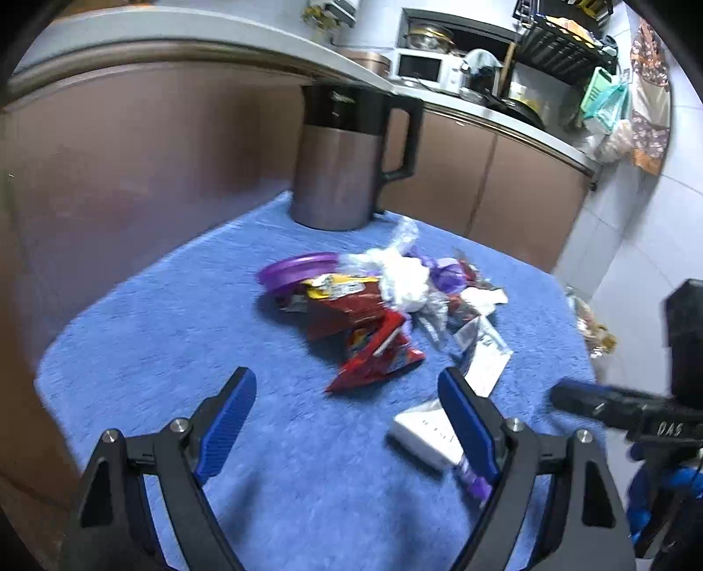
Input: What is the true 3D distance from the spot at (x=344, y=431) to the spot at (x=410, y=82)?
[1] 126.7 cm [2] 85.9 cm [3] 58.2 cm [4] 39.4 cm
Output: 1
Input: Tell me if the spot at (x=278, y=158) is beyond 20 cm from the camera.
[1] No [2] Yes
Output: 2
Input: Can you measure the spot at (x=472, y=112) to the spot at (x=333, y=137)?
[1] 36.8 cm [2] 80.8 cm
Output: 2
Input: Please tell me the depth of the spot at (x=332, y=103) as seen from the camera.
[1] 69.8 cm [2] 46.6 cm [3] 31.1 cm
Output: 3
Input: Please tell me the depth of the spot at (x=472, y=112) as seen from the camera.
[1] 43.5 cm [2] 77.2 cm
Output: 2
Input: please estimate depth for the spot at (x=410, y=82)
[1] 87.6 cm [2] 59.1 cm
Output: 1
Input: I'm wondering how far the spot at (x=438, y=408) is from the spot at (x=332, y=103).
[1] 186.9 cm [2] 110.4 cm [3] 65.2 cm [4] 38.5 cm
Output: 4
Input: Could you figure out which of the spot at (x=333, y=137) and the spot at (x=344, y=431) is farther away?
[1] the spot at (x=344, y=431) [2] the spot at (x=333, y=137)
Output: 2
